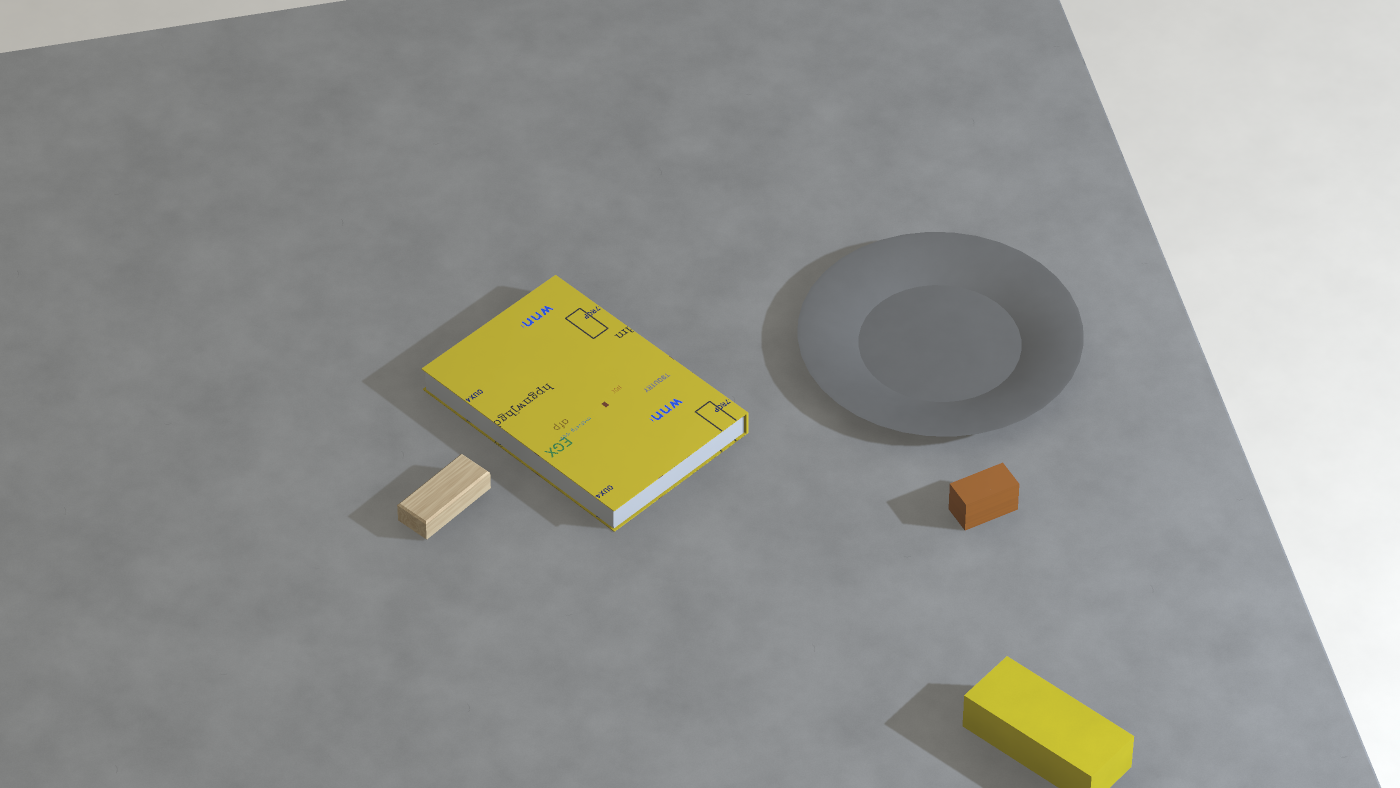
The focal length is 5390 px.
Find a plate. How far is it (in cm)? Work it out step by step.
Location: (940, 334)
Edges: (798, 334), (1082, 334)
Apparent size = 1082 - 798 = 284 px
Physical size: about 20.6 cm
Distance from the camera = focal length * physical size / apparent size = 5390 * 20.6 / 284 = 391.0 cm
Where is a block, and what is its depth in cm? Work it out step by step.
Location: (983, 496)
Edges: (949, 510), (1017, 483)
Apparent size = sqrt((1017 - 949)^2 + (510 - 483)^2) = 73 px
Physical size: about 5.1 cm
Distance from the camera = focal length * physical size / apparent size = 5390 * 5.1 / 73 = 376.6 cm
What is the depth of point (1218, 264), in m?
4.956
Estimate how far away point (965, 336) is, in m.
3.917
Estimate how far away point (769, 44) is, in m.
4.139
